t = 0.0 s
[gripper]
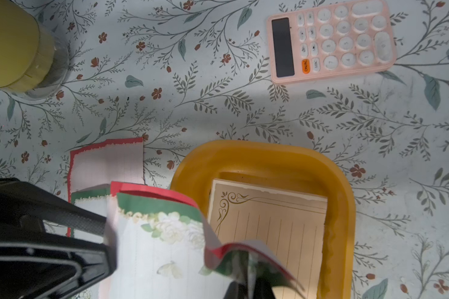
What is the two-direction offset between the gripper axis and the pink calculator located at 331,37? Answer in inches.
3.6 in to the right, 4.6 in up

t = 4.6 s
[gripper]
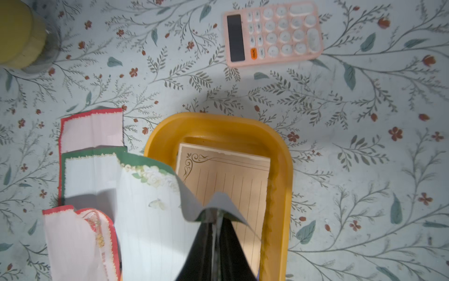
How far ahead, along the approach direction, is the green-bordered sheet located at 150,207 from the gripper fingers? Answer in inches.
approximately 0.7 in

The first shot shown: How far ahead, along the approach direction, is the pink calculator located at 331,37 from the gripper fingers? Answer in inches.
approximately 8.9 in

